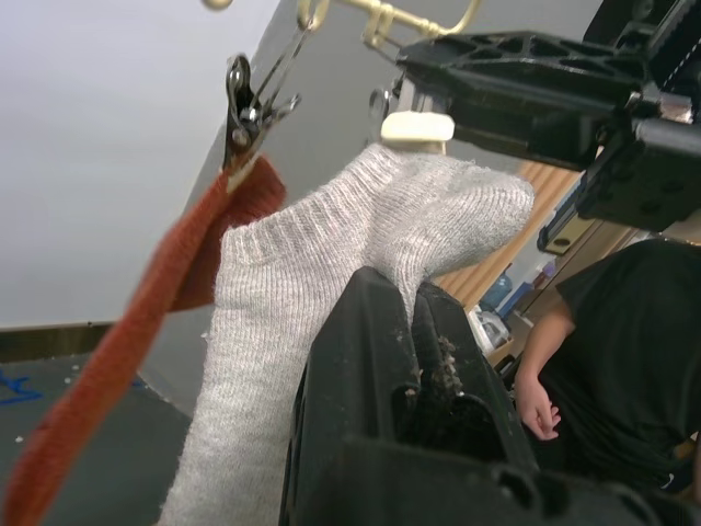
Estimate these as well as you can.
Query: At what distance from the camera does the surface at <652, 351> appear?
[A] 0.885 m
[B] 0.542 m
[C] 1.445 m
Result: [A]
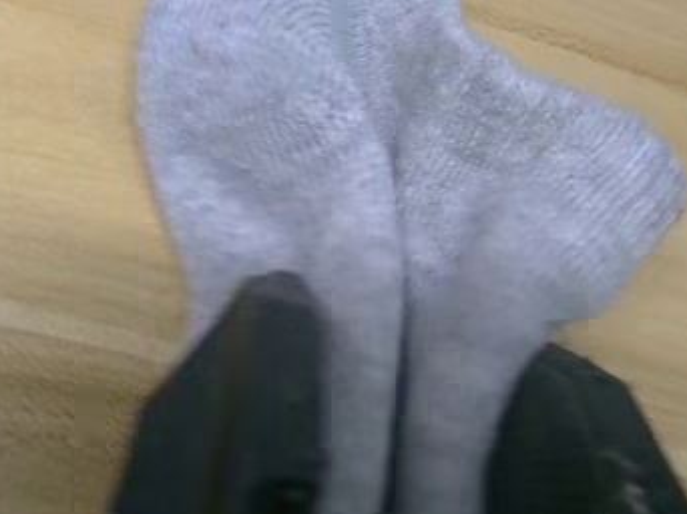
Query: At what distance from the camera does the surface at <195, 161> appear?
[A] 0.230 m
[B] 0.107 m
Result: [B]
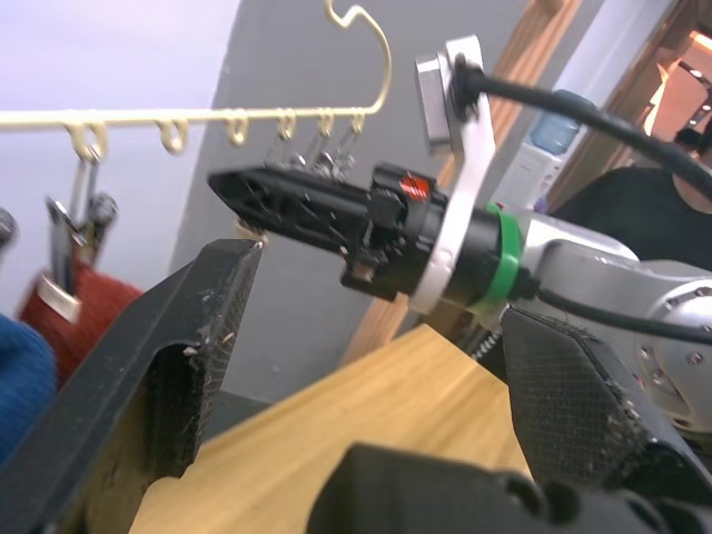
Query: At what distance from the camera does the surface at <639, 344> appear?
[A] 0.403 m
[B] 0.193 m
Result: [B]
